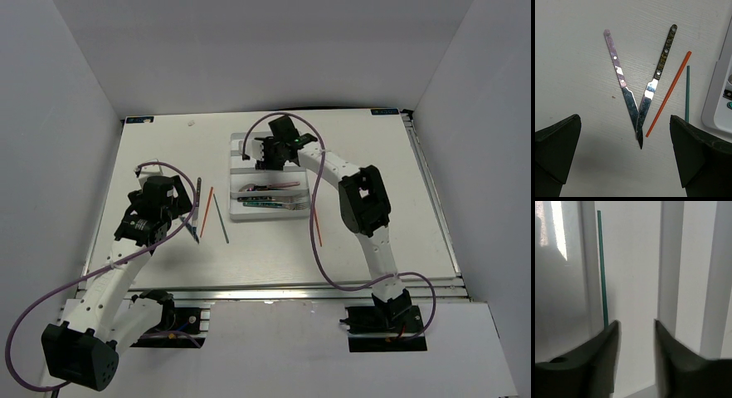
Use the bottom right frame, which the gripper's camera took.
The Euclidean distance from the gripper fingertips to the teal chopstick at [602, 269] is 2.4 in.
